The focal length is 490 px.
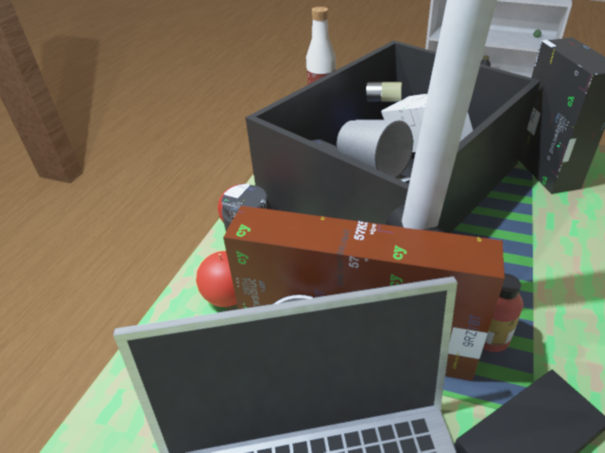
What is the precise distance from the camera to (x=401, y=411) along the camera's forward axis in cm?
54.6

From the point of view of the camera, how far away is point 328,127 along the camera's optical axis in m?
0.916

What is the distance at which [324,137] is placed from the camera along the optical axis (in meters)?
0.920

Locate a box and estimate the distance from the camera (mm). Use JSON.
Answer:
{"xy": [538, 422], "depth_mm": 523}

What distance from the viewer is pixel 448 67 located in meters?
0.441

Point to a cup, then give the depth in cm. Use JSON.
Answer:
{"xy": [366, 142], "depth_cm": 70.2}

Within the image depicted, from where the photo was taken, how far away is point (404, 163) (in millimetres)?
746

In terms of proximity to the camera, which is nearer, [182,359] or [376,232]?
[182,359]

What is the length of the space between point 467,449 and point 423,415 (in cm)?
5.9

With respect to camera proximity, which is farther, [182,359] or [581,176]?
[581,176]

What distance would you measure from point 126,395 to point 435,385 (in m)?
0.364

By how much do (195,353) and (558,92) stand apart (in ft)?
2.306

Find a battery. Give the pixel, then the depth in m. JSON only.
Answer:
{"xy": [384, 92], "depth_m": 0.870}

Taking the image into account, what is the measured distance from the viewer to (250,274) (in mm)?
564

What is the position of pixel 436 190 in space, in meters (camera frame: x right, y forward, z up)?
(0.143, 0.521, 0.039)

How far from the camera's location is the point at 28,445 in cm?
147.3

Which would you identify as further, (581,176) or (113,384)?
(581,176)

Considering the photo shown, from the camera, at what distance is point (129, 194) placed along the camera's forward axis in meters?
2.375

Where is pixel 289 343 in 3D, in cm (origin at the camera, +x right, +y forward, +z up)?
(-1.1, 46.4, -11.0)

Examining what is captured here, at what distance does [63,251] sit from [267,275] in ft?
5.925
